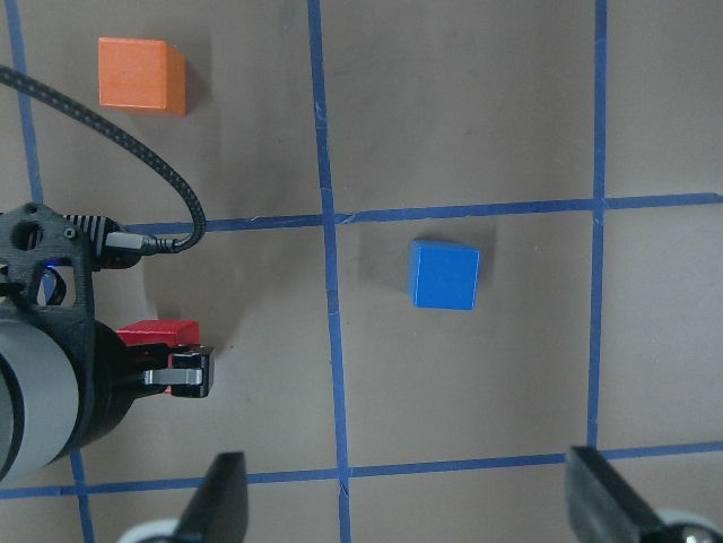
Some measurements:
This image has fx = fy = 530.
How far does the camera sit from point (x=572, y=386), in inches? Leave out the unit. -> 19.3
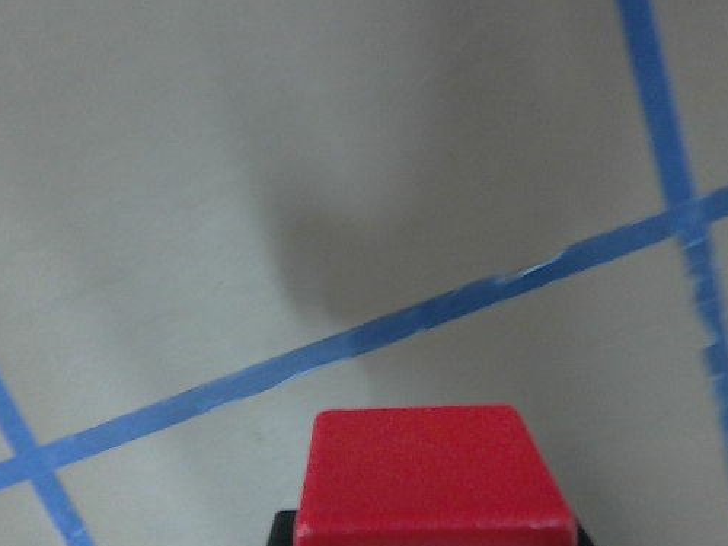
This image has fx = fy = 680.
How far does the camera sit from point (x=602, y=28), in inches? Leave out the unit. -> 8.2
